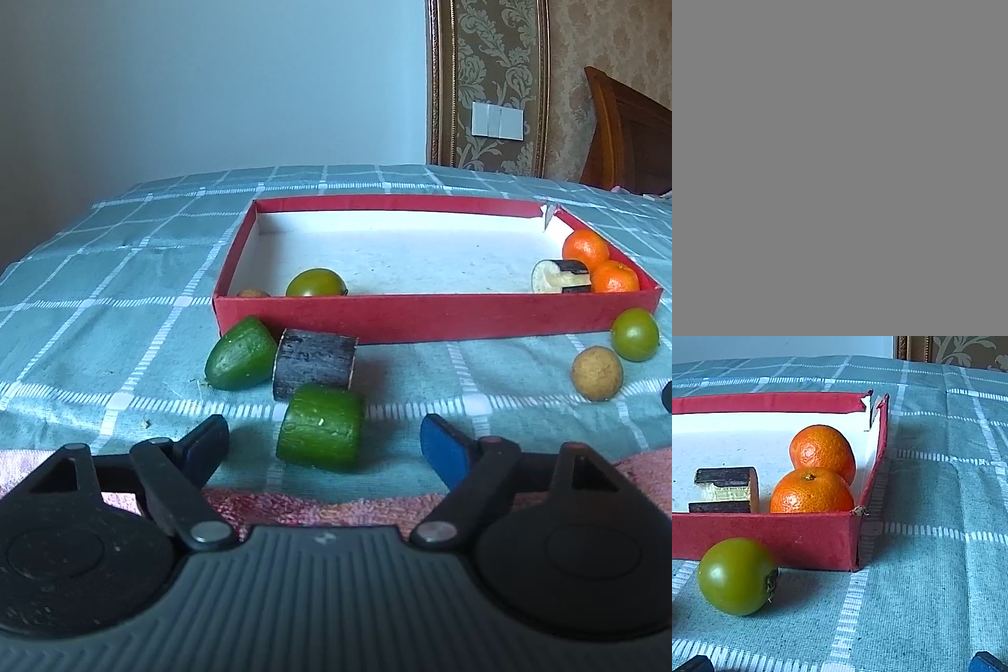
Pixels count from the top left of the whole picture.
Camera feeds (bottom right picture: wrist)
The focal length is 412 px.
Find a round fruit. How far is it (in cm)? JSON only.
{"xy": [738, 576], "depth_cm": 16.5}
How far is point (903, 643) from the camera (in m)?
0.168
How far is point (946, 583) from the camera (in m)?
0.196
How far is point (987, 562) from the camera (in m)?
0.208
